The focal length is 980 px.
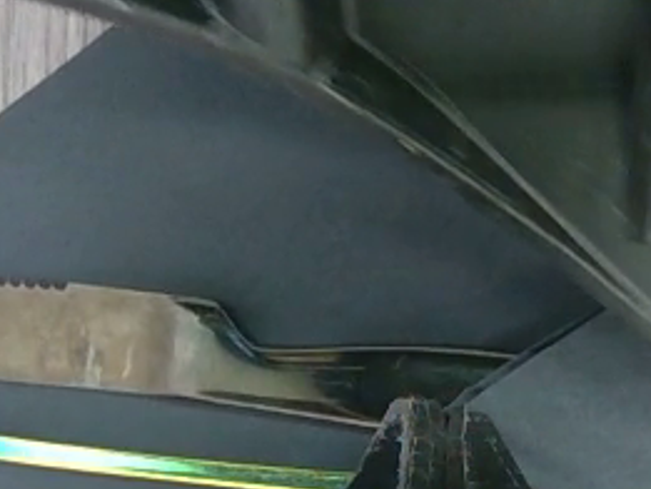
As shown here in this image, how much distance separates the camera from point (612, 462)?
165 millimetres

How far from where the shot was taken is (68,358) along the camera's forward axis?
194 millimetres

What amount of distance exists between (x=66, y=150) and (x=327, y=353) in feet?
0.212

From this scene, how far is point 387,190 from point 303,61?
8.3 centimetres

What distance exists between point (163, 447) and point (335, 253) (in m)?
0.049

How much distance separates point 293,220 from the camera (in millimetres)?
185

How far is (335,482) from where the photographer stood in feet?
0.586

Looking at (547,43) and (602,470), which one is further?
(602,470)

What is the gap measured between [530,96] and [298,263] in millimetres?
86

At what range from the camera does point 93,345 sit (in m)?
0.192

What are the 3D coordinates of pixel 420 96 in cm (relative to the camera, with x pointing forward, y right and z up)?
(10.7, 1.1, 1.6)

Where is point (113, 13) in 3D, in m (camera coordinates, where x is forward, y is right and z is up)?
(0.097, -0.019, 0.021)

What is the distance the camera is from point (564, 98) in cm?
10.4

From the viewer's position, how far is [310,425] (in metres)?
0.180

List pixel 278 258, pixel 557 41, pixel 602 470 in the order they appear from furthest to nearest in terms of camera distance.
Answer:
pixel 278 258
pixel 602 470
pixel 557 41

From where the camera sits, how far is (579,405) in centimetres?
16.7

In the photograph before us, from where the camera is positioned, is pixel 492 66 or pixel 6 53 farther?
pixel 6 53

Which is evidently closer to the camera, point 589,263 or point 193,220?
point 589,263

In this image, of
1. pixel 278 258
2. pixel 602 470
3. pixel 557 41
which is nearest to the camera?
pixel 557 41

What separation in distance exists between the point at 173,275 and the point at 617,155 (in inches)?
4.11

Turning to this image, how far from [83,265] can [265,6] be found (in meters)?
0.111

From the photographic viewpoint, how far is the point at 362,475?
114 millimetres

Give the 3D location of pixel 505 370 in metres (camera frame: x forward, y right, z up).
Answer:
(0.172, 0.032, -0.022)
